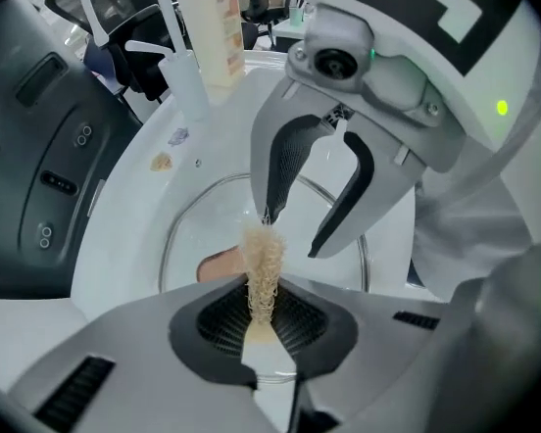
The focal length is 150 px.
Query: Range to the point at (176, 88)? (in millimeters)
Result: 152 mm
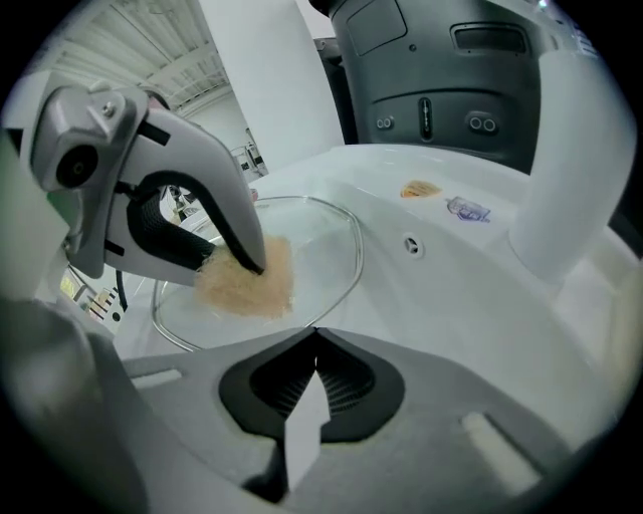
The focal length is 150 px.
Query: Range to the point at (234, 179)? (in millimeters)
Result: 68 mm
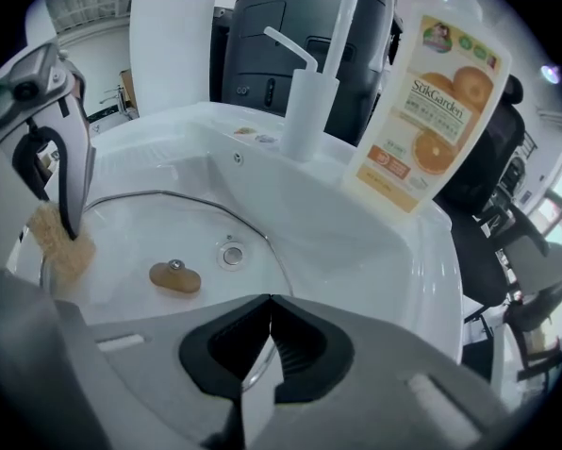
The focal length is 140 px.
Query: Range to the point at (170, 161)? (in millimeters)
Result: 239 mm
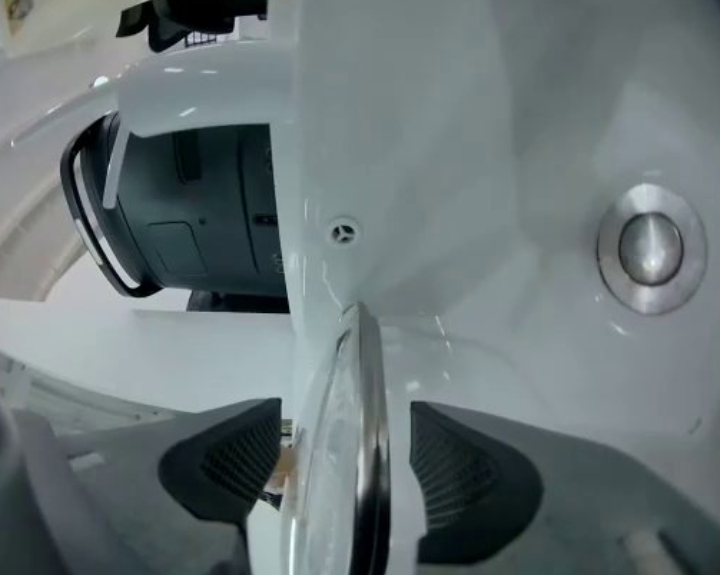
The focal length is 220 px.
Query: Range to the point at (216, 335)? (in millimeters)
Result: 455 mm
